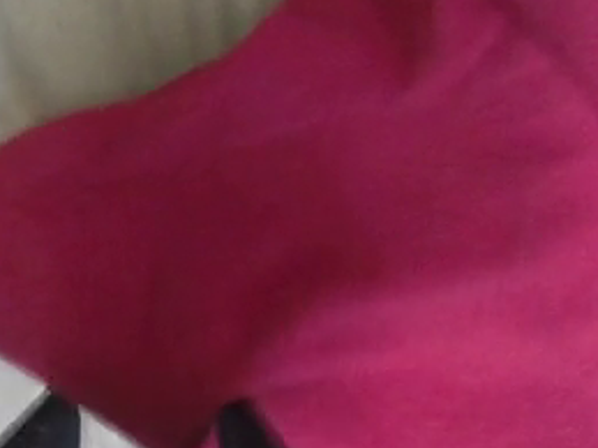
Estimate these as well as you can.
point <550, 123> z-depth (cm)	13.8
point-to-point distance point <564, 262>–point <532, 58> (cm)	3.8
foreground pick, point <564, 262> vs point <532, 58>	point <532, 58>
depth reading for point <155, 442> (cm)	14.8
point <490, 105> depth (cm)	13.5
point <10, 252> depth from viewpoint (cm)	13.3
point <352, 151> distance from lens (cm)	13.6
